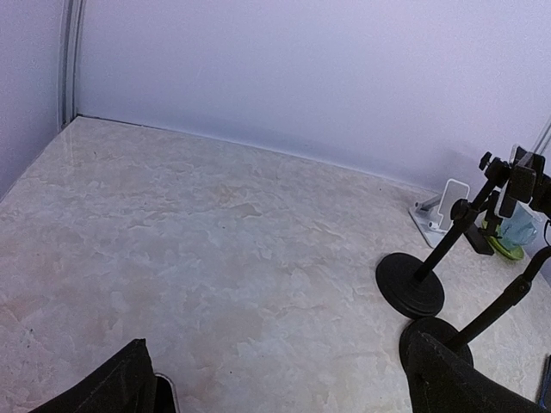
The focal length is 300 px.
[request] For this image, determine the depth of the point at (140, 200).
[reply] 14.4 in.
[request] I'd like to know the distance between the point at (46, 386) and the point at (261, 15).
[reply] 22.5 in.
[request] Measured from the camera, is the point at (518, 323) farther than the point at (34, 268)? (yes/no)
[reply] Yes.
